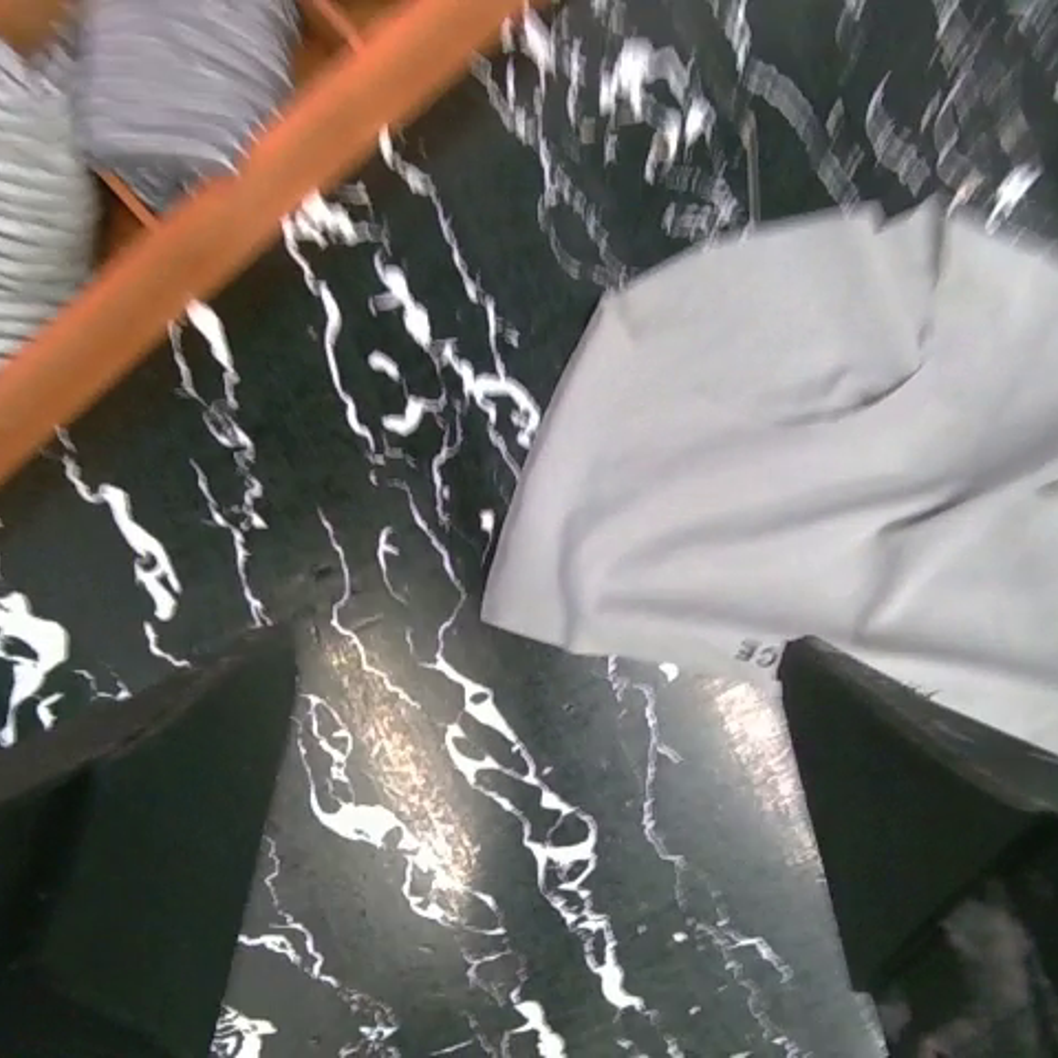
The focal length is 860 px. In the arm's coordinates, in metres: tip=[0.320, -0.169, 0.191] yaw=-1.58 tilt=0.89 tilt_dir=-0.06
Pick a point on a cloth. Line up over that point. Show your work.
Cloth: at (900, 441)
Where the gripper would land: (519, 598)
Error right in the image ≈ 0.143 m
Error up in the image ≈ 0.060 m
Image right, in the arm's axes = (cos(yaw), sin(yaw)) = (cos(-1.58), sin(-1.58)) = (-0.009, -1.000)
Image up, in the arm's axes = (-sin(yaw), cos(yaw)) = (1.000, -0.009)
Move = error right × image right + error up × image up = 0.143 × (-0.009, -1.000) + 0.060 × (1.000, -0.009) = (0.059, -0.144) m
Goal = tip + move = (0.320, -0.169) + (0.059, -0.144) = (0.379, -0.313) m
Length of the move = √(0.059² + (-0.144)²) = 0.156 m
Already lined up (within 0.02 m)? 0.156 ≥ 0.02, so no
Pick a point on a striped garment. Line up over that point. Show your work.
Striped garment: at (186, 78)
Where the gripper would land: (519, 598)
Error right in the image ≈ -0.103 m
Error up in the image ≈ 0.156 m
Image right, in the arm's axes = (cos(yaw), sin(yaw)) = (cos(-1.58), sin(-1.58)) = (-0.009, -1.000)
Image up, in the arm's axes = (-sin(yaw), cos(yaw)) = (1.000, -0.009)
Move = error right × image right + error up × image up = -0.103 × (-0.009, -1.000) + 0.156 × (1.000, -0.009) = (0.157, 0.102) m
Goal = tip + move = (0.320, -0.169) + (0.157, 0.102) = (0.477, -0.067) m
Length of the move = √(0.157² + 0.102²) = 0.187 m
Already lined up (within 0.02 m)? 0.187 ≥ 0.02, so no
